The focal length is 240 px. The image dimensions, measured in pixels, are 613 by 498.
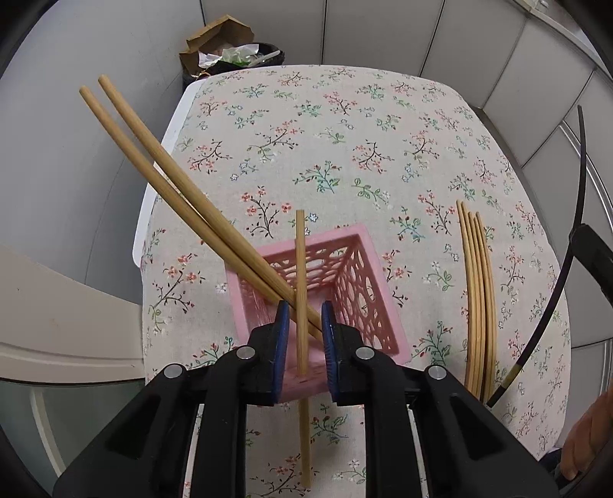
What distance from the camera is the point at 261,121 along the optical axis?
28.8cm

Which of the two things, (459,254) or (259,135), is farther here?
(259,135)

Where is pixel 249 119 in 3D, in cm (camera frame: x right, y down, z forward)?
(-7.9, -18.4, 28.9)

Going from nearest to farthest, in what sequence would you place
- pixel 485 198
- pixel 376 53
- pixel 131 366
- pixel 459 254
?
pixel 131 366 < pixel 459 254 < pixel 485 198 < pixel 376 53

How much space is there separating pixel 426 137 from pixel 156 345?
43.1cm

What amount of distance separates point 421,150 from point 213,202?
0.281 metres

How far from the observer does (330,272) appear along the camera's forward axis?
0.548ft

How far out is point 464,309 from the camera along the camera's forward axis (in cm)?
20.8

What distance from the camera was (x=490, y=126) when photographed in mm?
749

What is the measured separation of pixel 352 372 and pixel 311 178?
0.731ft

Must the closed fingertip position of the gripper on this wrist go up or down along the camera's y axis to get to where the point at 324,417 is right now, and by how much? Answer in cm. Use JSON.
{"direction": "down", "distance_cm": 11.0}

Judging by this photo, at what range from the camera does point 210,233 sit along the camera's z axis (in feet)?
0.313

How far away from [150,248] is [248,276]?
7.00 inches

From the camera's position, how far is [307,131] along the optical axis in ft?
0.932

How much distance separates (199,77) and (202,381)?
0.587 metres

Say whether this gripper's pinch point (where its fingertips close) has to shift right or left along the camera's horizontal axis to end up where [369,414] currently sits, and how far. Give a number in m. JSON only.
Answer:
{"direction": "right", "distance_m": 0.018}

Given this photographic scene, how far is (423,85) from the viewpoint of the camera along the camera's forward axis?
354 millimetres

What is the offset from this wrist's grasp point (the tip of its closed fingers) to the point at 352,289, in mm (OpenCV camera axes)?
(30, -9, 23)

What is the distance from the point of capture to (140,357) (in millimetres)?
183

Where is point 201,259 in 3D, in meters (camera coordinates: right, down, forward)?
(-0.102, 0.008, 0.214)

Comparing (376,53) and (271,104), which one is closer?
(271,104)

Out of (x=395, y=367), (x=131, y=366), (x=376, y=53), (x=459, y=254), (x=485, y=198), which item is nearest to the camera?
(x=395, y=367)

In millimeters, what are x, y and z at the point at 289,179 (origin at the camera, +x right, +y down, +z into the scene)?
(-19, -79, 254)

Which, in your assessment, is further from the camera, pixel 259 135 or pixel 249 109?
pixel 249 109

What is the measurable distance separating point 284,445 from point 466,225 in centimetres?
30.9

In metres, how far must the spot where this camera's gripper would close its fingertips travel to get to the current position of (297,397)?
0.049

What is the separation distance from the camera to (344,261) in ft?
0.496
